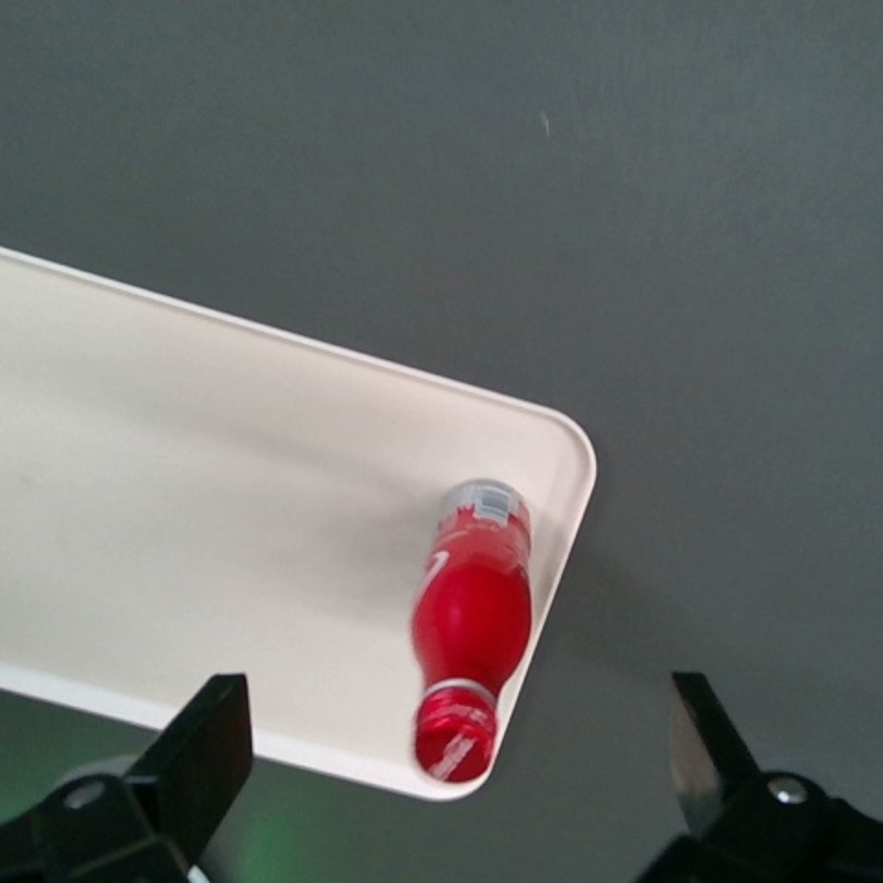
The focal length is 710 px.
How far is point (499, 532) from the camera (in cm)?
32.5
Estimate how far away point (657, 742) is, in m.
0.450
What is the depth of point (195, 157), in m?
0.352
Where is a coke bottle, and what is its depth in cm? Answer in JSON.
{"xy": [471, 615], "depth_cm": 26.2}
